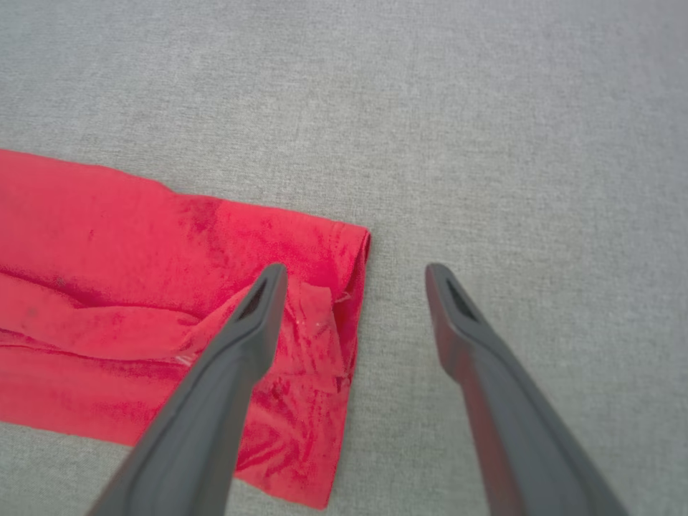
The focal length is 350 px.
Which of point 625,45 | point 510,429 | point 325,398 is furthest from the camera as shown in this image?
point 625,45

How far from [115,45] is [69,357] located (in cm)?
22.5

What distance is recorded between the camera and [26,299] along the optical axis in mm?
181

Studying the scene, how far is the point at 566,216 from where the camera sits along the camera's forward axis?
0.193 metres

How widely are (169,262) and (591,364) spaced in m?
0.223

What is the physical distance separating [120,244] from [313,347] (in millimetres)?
120

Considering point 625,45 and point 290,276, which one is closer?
point 290,276

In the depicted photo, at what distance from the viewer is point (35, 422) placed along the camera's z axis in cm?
17.8

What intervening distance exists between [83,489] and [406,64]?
310 mm

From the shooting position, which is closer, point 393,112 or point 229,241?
point 229,241

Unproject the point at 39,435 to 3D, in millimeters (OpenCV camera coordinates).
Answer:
(-163, 95, 184)

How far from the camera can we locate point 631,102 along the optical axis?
217 mm

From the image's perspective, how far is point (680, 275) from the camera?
182 mm

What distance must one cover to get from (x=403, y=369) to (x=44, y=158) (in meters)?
0.247

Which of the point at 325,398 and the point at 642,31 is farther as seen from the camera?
the point at 642,31

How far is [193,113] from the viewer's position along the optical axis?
22.7 cm

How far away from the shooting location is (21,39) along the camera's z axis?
26.9cm

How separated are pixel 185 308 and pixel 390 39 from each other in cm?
22.0

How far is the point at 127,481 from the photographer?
5.4 cm

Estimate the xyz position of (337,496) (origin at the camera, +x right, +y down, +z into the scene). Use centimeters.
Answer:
(-0.3, 11.3, 16.6)

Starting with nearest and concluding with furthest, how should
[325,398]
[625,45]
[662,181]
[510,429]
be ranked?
[510,429]
[325,398]
[662,181]
[625,45]

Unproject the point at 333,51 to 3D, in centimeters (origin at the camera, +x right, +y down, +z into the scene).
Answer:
(-0.7, -14.2, 23.9)

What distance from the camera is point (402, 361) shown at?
0.177m
